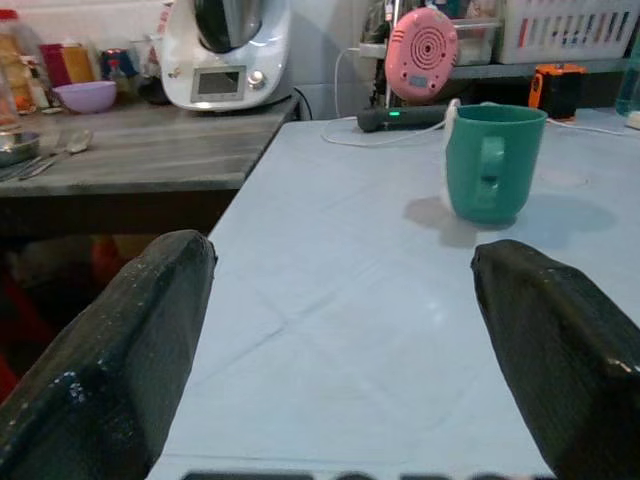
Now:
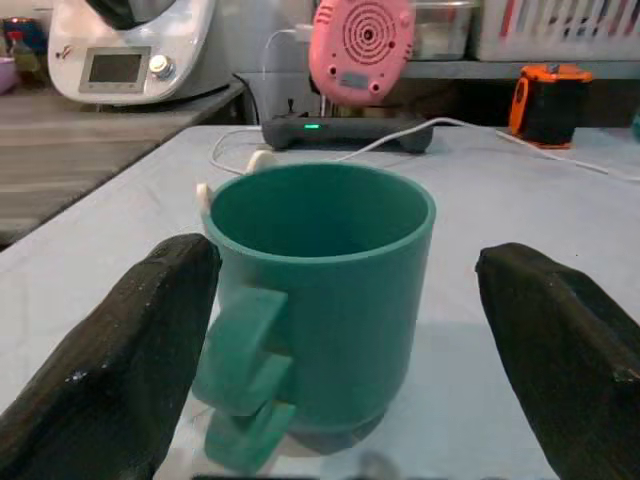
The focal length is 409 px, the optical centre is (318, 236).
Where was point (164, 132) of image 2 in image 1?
[269, 126]
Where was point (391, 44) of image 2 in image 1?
[443, 55]
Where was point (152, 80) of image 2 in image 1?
[250, 90]
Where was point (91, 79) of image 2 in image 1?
[200, 92]
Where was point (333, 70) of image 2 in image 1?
[405, 74]
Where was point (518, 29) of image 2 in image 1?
[530, 41]
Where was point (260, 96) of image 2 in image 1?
[313, 103]
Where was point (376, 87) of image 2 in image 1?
[433, 85]
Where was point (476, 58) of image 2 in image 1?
[500, 62]
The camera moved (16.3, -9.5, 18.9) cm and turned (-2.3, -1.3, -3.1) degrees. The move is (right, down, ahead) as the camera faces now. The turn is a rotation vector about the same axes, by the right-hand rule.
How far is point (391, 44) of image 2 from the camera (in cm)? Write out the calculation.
Match in image 1: (443, 55)
Lens distortion: small
With the camera's turn undone = (443, 55) rotated by (2.3, 1.3, 3.1) degrees = (466, 41)
Shift in x = 466 - 391 = 75 px
Pixels from centre = 466 - 318 = 148 px
Depth = (focal length × move right - pixels from centre × move ahead) / shift = (409 × 16.3 - 148 × 18.9) / 75 = (6666.7 - 2797.2) / 75 = 3869.5 / 75 = 51.6 cm
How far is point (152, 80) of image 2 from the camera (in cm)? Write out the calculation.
Match in image 1: (250, 90)
Lens distortion: small
With the camera's turn undone = (250, 90) rotated by (2.3, 1.3, 3.1) degrees = (267, 68)
Shift in x = 267 - 152 = 115 px
Pixels from centre = 267 - 318 = -51 px
Depth = (focal length × move right - pixels from centre × move ahead) / shift = (409 × 16.3 - (-51) × 18.9) / 115 = (6666.7 - (-963.9)) / 115 = 7630.6 / 115 = 66.4 cm
